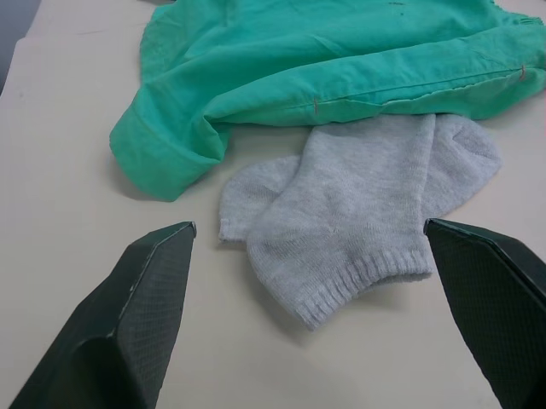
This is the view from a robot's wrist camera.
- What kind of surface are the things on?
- A pale, flat tabletop
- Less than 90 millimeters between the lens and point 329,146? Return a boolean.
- false
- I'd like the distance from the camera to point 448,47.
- approx. 225 millimeters
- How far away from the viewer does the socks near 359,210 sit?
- approx. 187 millimeters
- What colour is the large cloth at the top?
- Green
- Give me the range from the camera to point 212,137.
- approx. 213 millimeters
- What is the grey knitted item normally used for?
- Wearing on the feet
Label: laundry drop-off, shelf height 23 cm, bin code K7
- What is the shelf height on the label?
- 23 cm
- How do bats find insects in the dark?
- Many bats use echolocation, listening for echoes of their own calls.
